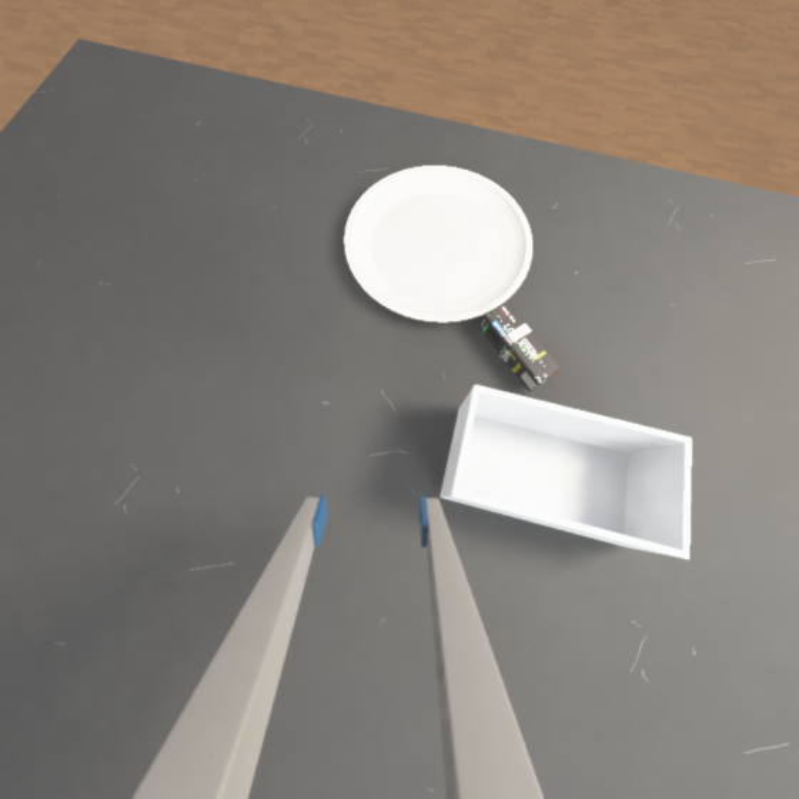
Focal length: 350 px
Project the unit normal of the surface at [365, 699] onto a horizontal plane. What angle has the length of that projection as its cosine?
90°
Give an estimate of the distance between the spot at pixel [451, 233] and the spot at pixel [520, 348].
107 mm
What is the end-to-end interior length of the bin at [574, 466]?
102 mm
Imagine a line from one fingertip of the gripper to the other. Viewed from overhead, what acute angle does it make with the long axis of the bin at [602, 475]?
14°
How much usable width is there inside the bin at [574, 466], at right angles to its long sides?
51 mm
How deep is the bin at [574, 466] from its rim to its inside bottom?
43 mm
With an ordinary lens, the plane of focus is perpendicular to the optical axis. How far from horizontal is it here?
16°
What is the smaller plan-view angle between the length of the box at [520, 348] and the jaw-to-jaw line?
57°
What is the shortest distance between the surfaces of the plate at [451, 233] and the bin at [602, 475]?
56 mm
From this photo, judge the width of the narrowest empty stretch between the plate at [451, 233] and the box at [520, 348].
4 mm
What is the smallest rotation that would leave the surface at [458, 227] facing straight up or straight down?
0°
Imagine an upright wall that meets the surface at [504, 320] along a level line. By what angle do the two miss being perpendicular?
0°
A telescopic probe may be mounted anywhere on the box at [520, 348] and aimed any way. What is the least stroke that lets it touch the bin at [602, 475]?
22 mm
